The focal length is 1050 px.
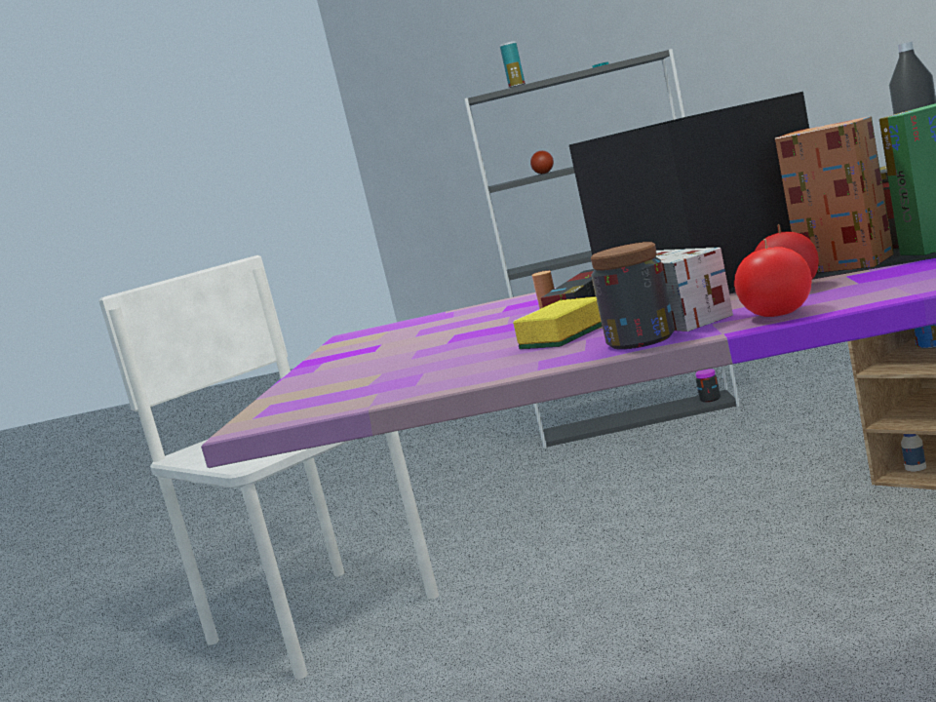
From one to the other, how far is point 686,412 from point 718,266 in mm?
2282

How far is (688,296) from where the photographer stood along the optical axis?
3.749 ft

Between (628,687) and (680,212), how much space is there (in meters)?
0.942

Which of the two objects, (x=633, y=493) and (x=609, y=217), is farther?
(x=633, y=493)

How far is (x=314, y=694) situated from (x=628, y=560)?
764mm

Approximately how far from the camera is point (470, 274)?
6.090 m

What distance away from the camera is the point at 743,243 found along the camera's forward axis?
4.376ft

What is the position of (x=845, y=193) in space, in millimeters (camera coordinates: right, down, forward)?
(451, -188, 1249)

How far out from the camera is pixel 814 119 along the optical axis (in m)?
4.309

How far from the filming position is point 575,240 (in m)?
5.433

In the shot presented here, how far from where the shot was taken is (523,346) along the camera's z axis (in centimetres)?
126.2

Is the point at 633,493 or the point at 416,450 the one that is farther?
the point at 416,450

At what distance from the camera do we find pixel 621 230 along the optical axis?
58.27 inches

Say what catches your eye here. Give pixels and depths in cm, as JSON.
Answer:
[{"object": "jar", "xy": [632, 295], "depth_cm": 110.6}, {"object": "sponge", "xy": [558, 324], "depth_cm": 122.3}]

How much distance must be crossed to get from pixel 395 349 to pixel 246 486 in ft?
2.520

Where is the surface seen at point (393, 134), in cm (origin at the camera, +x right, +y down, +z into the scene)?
(-44.3, -128.9, 621.7)

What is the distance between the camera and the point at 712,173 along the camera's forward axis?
4.296ft

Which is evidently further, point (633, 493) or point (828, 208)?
point (633, 493)
